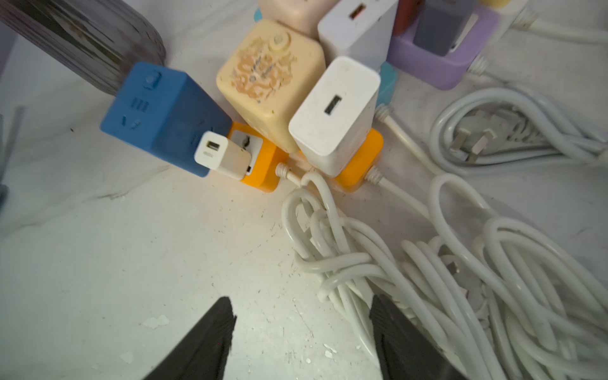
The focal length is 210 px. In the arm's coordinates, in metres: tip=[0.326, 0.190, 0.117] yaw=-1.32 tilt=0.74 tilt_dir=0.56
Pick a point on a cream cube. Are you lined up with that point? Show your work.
Cream cube: pixel (269, 75)
Spot straight below the gripper: (324, 284)
Gap right in the picture ≈ -0.022 m
Gap up in the picture ≈ 0.120 m
Picture right, in the arm's axes = (cos(yaw), sin(yaw)) = (cos(-1.32), sin(-1.32)) = (0.248, -0.969)
Picture up, in the arm's axes = (-sin(yaw), cos(yaw)) = (0.969, 0.248)
Move = gap right · picture right + gap up · picture up = -0.022 · (0.248, -0.969) + 0.120 · (0.969, 0.248) = (0.111, 0.051) m
Goal = tip + move = (0.326, 0.190) + (0.111, 0.051) = (0.437, 0.241) m
Distance to move = √(0.111² + 0.051²) = 0.122 m
Lined up (within 0.02 m)? 0.122 ≥ 0.02, so no
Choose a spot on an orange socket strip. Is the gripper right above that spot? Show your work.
Orange socket strip: pixel (263, 165)
Spot straight below the gripper: (324, 284)
Gap right in the picture ≈ -0.053 m
Gap up in the picture ≈ 0.089 m
Picture right, in the arm's axes = (cos(yaw), sin(yaw)) = (cos(-1.32), sin(-1.32)) = (0.248, -0.969)
Picture up, in the arm's axes = (-sin(yaw), cos(yaw)) = (0.969, 0.248)
Move = gap right · picture right + gap up · picture up = -0.053 · (0.248, -0.969) + 0.089 · (0.969, 0.248) = (0.073, 0.073) m
Goal = tip + move = (0.326, 0.190) + (0.073, 0.073) = (0.399, 0.263) m
Distance to move = √(0.073² + 0.073²) = 0.103 m
Lined up (within 0.02 m)? 0.103 ≥ 0.02, so no
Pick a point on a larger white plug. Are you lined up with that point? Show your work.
Larger white plug: pixel (335, 112)
Spot straight below the gripper: (324, 284)
Gap right in the picture ≈ 0.017 m
Gap up in the picture ≈ 0.094 m
Picture right, in the arm's axes = (cos(yaw), sin(yaw)) = (cos(-1.32), sin(-1.32)) = (0.248, -0.969)
Picture up, in the arm's axes = (-sin(yaw), cos(yaw)) = (0.969, 0.248)
Move = gap right · picture right + gap up · picture up = 0.017 · (0.248, -0.969) + 0.094 · (0.969, 0.248) = (0.095, 0.007) m
Goal = tip + move = (0.326, 0.190) + (0.095, 0.007) = (0.421, 0.197) m
Distance to move = √(0.095² + 0.007²) = 0.095 m
Lined up (within 0.02 m)? 0.095 ≥ 0.02, so no
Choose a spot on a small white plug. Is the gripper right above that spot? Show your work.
Small white plug: pixel (224, 154)
Spot straight below the gripper: (324, 284)
Gap right in the picture ≈ -0.068 m
Gap up in the picture ≈ 0.086 m
Picture right, in the arm's axes = (cos(yaw), sin(yaw)) = (cos(-1.32), sin(-1.32)) = (0.248, -0.969)
Picture up, in the arm's axes = (-sin(yaw), cos(yaw)) = (0.969, 0.248)
Move = gap right · picture right + gap up · picture up = -0.068 · (0.248, -0.969) + 0.086 · (0.969, 0.248) = (0.066, 0.087) m
Goal = tip + move = (0.326, 0.190) + (0.066, 0.087) = (0.392, 0.277) m
Distance to move = √(0.066² + 0.087²) = 0.109 m
Lined up (within 0.02 m)? 0.109 ≥ 0.02, so no
